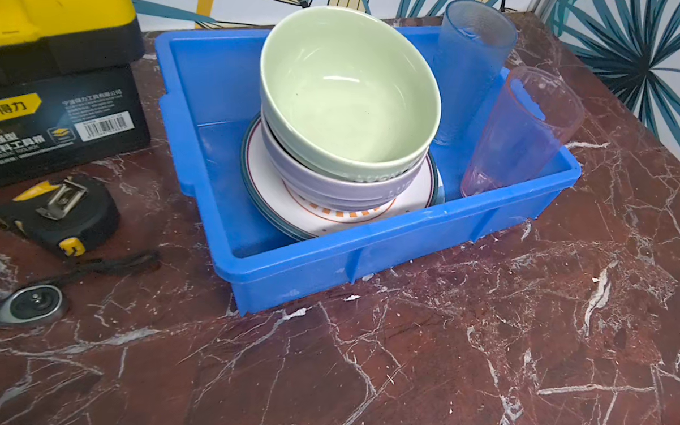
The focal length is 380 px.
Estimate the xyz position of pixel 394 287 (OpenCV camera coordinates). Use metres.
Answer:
(0.057, 0.071, 0.378)

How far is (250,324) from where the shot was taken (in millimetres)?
342

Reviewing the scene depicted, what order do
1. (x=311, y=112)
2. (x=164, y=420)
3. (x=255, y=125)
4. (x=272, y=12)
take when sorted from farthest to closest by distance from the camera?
(x=272, y=12), (x=255, y=125), (x=311, y=112), (x=164, y=420)

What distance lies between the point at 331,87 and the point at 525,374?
32.7 centimetres

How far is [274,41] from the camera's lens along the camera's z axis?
332 mm

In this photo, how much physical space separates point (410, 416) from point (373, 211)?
0.606ft

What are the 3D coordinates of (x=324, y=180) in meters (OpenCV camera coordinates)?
(-0.010, -0.023, 0.316)

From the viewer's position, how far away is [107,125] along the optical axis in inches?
15.42

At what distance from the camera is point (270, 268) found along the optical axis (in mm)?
267

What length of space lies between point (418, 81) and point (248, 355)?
277 millimetres

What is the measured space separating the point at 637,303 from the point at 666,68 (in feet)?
1.547

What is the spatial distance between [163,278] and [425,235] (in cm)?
23.5

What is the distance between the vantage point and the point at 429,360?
13.27 inches

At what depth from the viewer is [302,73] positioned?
0.373 m

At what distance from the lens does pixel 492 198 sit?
33.0 cm

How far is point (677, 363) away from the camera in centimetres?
36.4

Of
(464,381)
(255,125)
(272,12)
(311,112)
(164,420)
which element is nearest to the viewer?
(164,420)

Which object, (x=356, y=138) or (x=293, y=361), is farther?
(x=356, y=138)

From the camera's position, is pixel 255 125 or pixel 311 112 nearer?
pixel 311 112

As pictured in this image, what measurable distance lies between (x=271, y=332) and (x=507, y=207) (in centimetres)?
25.4

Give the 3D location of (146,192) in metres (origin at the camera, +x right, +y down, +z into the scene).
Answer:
(-0.181, -0.016, 0.406)

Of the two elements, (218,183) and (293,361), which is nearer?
(293,361)

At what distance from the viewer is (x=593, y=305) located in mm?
393
